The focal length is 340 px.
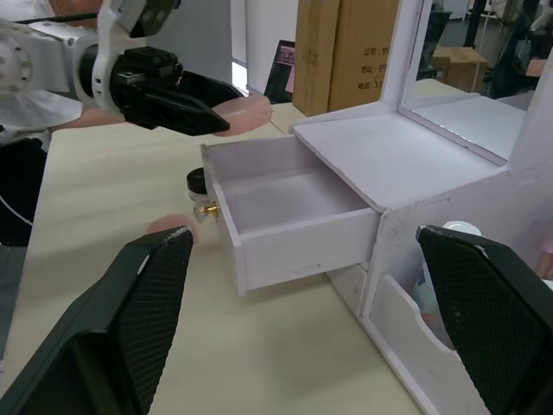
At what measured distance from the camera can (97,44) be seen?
0.916 ft

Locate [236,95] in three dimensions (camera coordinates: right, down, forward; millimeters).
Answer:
(-37, -96, 299)

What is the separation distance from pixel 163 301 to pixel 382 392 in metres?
0.221

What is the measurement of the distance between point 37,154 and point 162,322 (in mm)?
1030

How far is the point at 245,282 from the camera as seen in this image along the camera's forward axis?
0.730ft

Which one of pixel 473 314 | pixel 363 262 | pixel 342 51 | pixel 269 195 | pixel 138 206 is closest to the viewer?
pixel 473 314

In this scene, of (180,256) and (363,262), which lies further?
(363,262)

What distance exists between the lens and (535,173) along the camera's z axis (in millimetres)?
258

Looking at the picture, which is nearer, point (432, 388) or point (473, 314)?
point (473, 314)

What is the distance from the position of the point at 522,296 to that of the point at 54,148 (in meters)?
0.664

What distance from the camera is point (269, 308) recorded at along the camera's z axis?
29.9cm

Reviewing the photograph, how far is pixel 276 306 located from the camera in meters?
0.301

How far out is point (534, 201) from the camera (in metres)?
0.273

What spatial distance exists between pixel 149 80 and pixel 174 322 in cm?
23.1

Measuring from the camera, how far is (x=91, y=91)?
27.8cm

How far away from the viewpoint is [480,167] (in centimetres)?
26.1

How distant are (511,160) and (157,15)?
0.937ft

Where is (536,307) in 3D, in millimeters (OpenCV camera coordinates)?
(47, 19, 61)

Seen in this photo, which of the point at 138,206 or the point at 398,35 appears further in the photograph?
the point at 138,206

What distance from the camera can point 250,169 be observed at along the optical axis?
0.335 m

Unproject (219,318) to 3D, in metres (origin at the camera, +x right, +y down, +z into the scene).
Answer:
(-0.050, 0.096, 0.288)

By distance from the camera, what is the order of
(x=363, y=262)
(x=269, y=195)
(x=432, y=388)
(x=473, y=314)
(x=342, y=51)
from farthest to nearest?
1. (x=342, y=51)
2. (x=269, y=195)
3. (x=363, y=262)
4. (x=432, y=388)
5. (x=473, y=314)

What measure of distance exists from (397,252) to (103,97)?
25.3 centimetres
